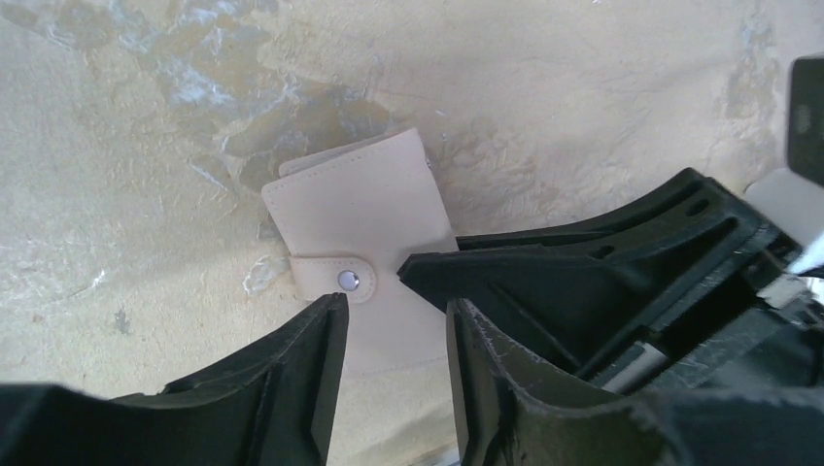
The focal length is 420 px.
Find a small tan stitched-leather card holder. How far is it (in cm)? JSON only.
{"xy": [354, 218], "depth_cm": 18.2}
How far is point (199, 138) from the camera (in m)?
0.19
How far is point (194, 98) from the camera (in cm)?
18.3
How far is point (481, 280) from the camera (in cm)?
17.4
